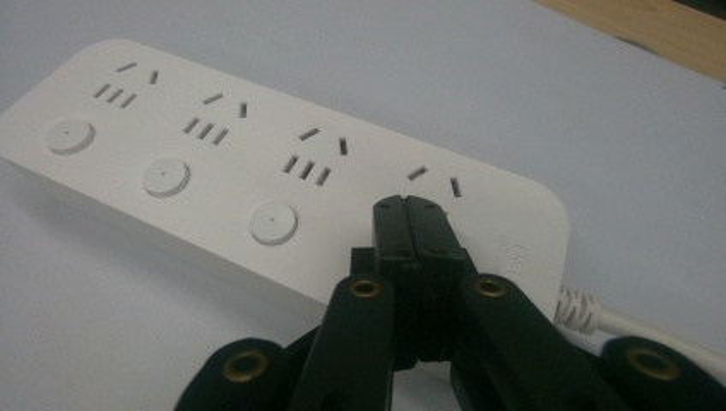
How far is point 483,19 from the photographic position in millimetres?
220

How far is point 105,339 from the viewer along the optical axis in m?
0.129

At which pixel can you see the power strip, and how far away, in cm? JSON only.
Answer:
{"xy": [213, 161], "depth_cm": 12.8}

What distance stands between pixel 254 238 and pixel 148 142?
5.6cm

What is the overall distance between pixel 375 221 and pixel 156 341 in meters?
0.096

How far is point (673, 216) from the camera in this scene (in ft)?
0.519

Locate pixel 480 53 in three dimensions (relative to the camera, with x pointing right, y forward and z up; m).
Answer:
(0.065, 0.205, 0.084)

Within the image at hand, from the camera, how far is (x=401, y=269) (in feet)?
0.244

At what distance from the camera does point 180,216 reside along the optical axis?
0.388ft

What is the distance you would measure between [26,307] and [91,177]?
0.183 ft

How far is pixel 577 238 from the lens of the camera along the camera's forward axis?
15.2 cm

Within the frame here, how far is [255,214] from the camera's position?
117 mm

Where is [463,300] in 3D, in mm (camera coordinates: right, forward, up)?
(19, 69, -18)

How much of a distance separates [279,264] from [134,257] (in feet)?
0.236

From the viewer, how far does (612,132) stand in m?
0.180

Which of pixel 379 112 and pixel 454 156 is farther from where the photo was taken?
pixel 379 112

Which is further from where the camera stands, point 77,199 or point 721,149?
point 721,149
